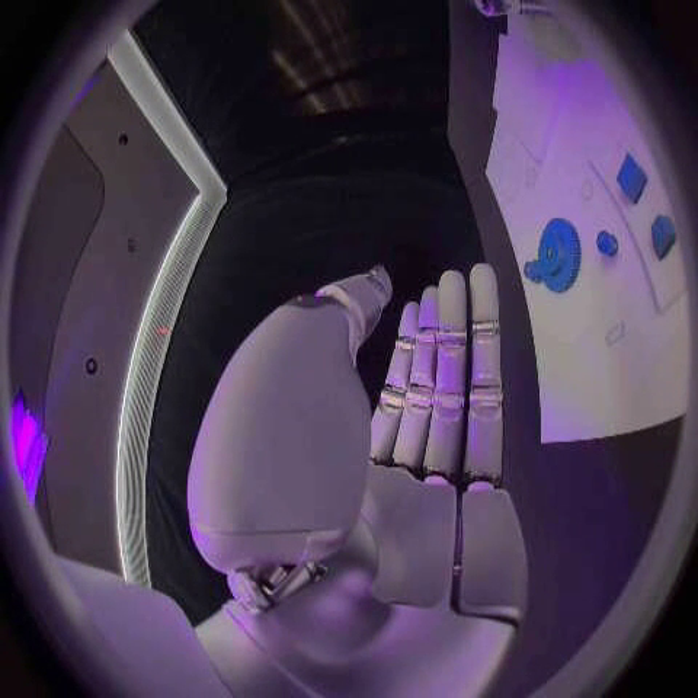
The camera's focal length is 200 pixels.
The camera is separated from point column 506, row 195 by 215 millimetres.
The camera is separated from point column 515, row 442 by 220 millimetres.
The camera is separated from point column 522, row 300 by 214 millimetres.
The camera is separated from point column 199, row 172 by 1055 millimetres.
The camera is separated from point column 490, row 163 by 244 millimetres.
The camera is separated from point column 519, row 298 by 222 millimetres.
